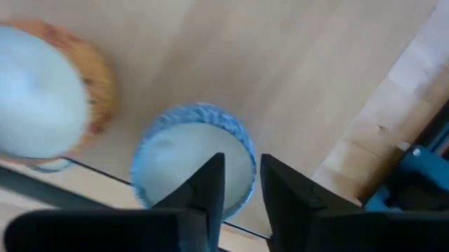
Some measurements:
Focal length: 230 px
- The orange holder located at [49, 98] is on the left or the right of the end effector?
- Left.
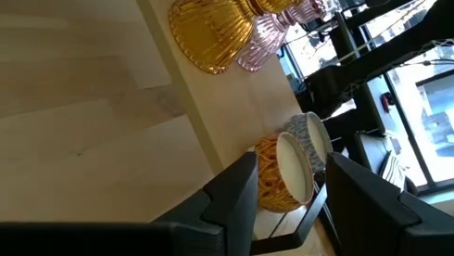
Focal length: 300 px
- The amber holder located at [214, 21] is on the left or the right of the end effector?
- Left.
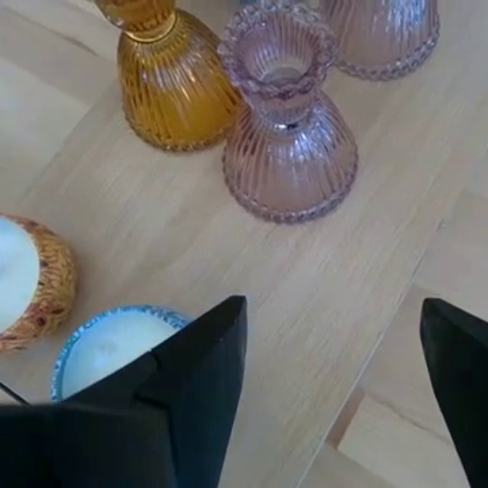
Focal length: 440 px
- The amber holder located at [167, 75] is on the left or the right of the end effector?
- Left.
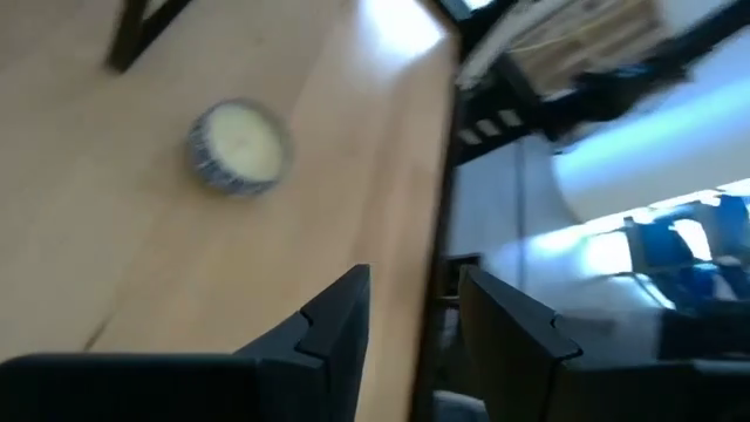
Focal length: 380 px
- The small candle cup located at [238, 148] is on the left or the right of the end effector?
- Left.
